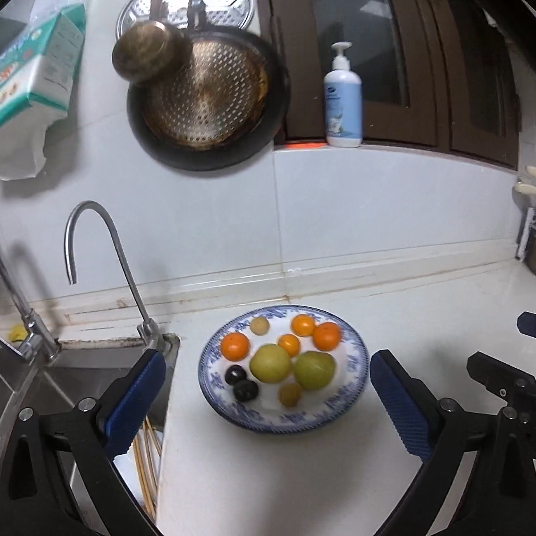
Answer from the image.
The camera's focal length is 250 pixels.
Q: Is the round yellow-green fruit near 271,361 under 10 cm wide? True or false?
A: True.
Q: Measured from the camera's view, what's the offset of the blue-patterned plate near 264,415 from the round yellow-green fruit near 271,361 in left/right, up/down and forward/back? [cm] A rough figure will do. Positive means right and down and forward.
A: [-1, 5, -3]
